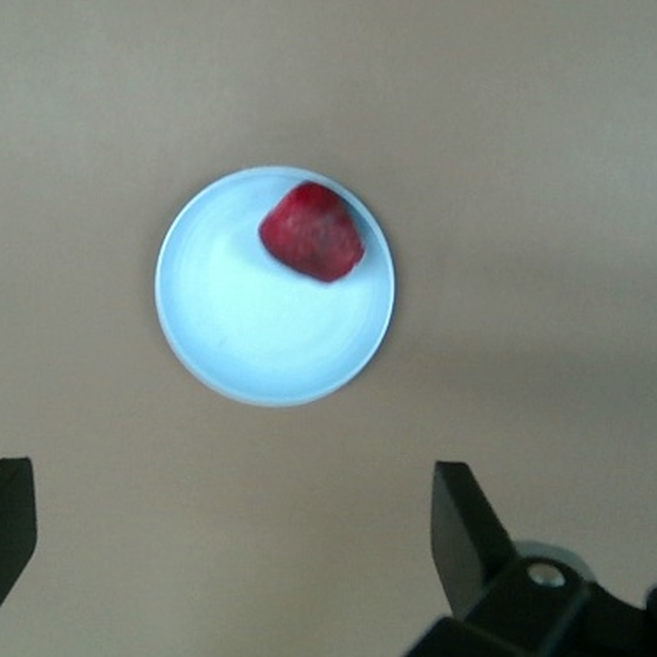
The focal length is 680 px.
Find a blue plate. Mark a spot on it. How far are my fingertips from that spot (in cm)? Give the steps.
Where the fingertips would meet: at (233, 501), depth ~ 16.4 cm
Blue plate: at (272, 335), depth ~ 58.5 cm
Forward = object depth - fingertip depth = 58.5 - 16.4 = 42.1 cm
Right of the fingertips ~ 0.8 cm
Down from the fingertips ~ 1.5 cm
Total distance = sqrt(forward**2 + right**2 + down**2) = sqrt(42.1**2 + 0.8**2 + 1.5**2) = 42.1 cm
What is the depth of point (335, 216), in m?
0.52
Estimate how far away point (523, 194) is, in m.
0.56
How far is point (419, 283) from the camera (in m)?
0.58
